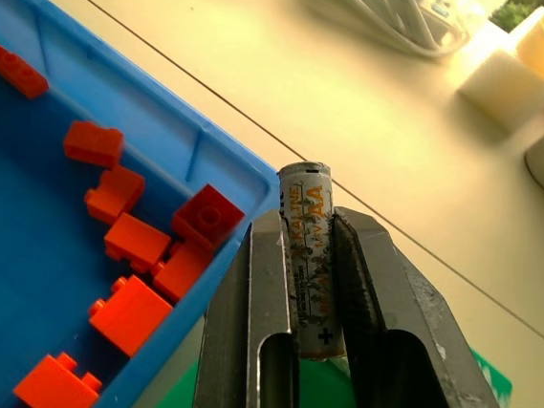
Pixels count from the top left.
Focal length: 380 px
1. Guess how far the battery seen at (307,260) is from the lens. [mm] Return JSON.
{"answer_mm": 88}
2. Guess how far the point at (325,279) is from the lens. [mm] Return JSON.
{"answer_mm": 86}
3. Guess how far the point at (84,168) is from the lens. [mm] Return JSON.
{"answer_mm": 230}
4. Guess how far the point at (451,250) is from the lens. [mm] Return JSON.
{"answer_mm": 303}
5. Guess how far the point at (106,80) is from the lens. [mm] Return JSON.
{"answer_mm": 213}
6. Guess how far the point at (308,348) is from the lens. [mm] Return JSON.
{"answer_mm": 82}
